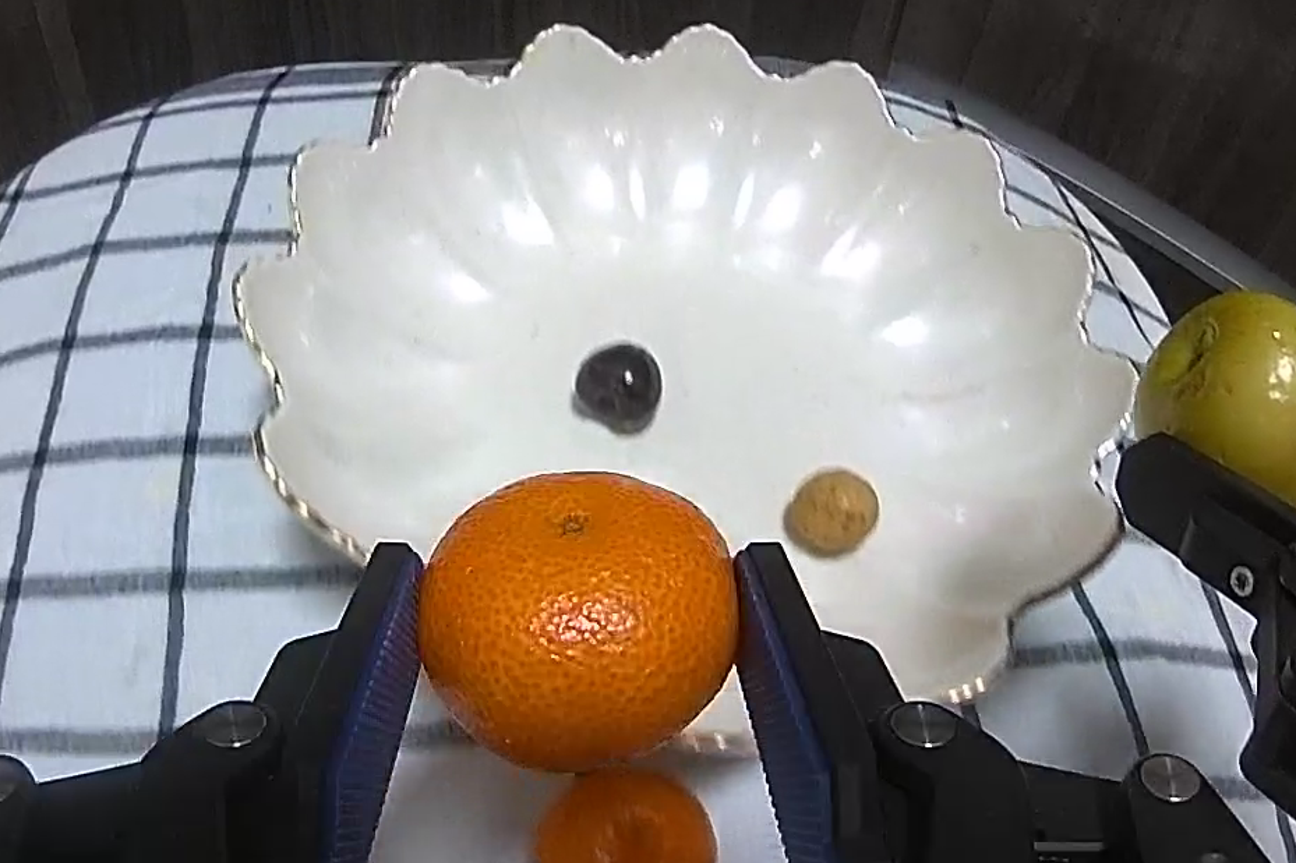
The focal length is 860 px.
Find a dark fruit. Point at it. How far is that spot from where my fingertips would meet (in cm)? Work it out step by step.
Where the fingertips would meet: pixel (572, 568), depth: about 13.1 cm
Dark fruit: pixel (621, 388), depth: about 27.3 cm
Ahead = object depth - fingertip depth = 27.3 - 13.1 = 14.2 cm
Right of the fingertips: about 1.6 cm
Down from the fingertips: about -2.1 cm
Total distance = sqrt(ahead^2 + right^2 + down^2) = sqrt(14.2^2 + 1.6^2 + (-2.1)^2) = 14.4 cm
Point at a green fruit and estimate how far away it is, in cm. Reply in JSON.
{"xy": [1249, 382], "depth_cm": 11.6}
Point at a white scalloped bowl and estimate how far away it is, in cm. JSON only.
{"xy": [830, 282], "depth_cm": 33.4}
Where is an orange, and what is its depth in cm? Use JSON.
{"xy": [574, 608], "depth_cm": 10.0}
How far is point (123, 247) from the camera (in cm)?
33.4
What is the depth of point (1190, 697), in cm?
21.8
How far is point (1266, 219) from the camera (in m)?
0.437
